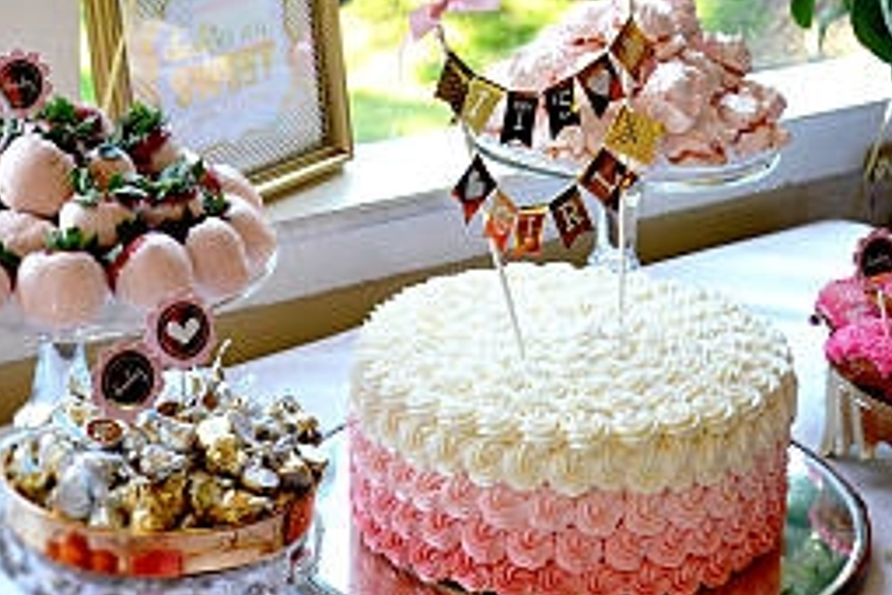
Q1. Let me know the depth of the ombre pink rosette cake. (Unit: metres)
A1. Approx. 1.88 m.

